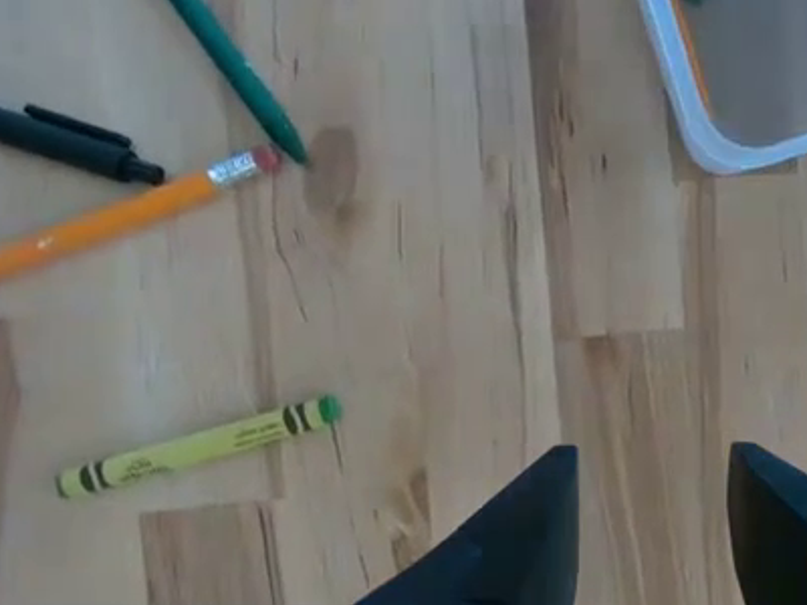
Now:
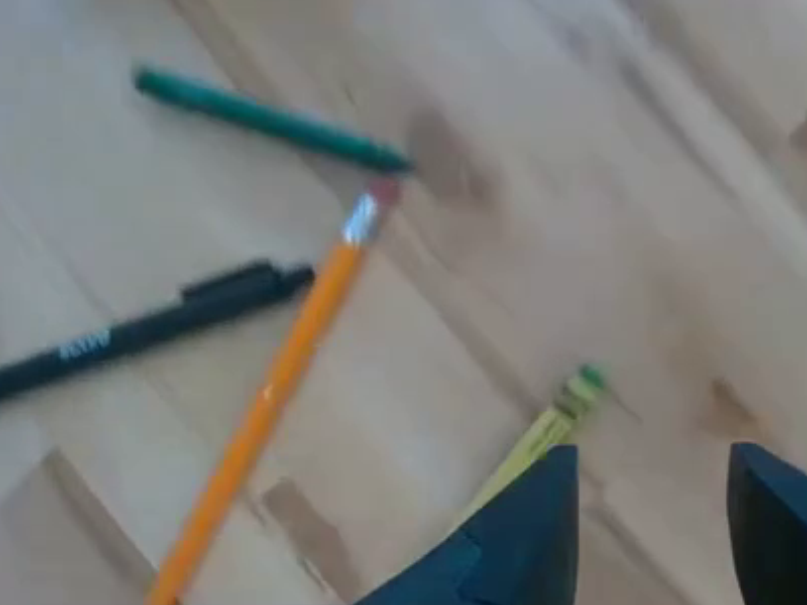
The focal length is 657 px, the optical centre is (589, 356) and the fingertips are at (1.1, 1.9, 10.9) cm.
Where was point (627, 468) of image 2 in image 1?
[307, 494]
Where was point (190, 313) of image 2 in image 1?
[25, 131]
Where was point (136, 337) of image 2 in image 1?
out of view
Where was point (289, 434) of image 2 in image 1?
[38, 286]
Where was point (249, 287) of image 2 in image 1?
[94, 148]
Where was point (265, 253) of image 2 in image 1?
[131, 134]
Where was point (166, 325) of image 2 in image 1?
out of view
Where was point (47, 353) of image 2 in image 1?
out of view
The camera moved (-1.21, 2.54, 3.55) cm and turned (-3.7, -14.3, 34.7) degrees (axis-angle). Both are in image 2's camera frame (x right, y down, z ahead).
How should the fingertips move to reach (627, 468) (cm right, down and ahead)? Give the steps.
In image 1: (307, 494)
Lens distortion: small
Corrected for the turn = (307, 494) rotated by (3.7, 14.3, -34.7) degrees = (584, 526)
Shift in y = 526 − 468 = 58 px
Pixels from centre = 526 − 356 = 170 px
Depth = (focal length × move down − pixels from centre × move ahead) ÷ shift = (657 × 2.54 − 170 × 3.55) ÷ 58 = (1668.78 − 603.5) ÷ 58 = 1065.28 ÷ 58 = 18.4 cm
Right of the camera = (x − centre x) × depth ÷ focal length = (627 − 589) × 18.4 ÷ 657 = 1.1 cm
Down from the camera = (y − centre y) × depth ÷ focal length = (468 − 356) × 18.4 ÷ 657 = 3.1 cm
Offset = (right, down, depth) − fingertips = (1.1, 3.1, 18.4) − (1.1, 1.9, 10.9) = (0.0, 1.2, 7.5) cm
Between the fingers? no
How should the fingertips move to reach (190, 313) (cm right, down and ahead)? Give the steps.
In image 1: (25, 131)
Lens distortion: small
Corrected for the turn = (25, 131) rotated by (3.7, 14.3, -34.7) degrees = (222, 391)
Shift in y = 391 − 313 = 78 px
Pixels from centre = 391 − 356 = 35 px
Depth = (focal length × move down − pixels from centre × move ahead) ÷ shift = (657 × 2.54 − 35 × 3.55) ÷ 78 = (1668.78 − 124.25) ÷ 78 = 1544.53 ÷ 78 = 19.8 cm
Right of the camera = (x − centre x) × depth ÷ focal length = (190 − 589) × 19.8 ÷ 657 = -12.0 cm
Down from the camera = (y − centre y) × depth ÷ focal length = (313 − 356) × 19.8 ÷ 657 = -1.3 cm
Offset = (right, down, depth) − fingertips = (-12.0, -1.3, 19.8) − (1.1, 1.9, 10.9) = (-13.1, -3.2, 8.9) cm
Between the fingers? no
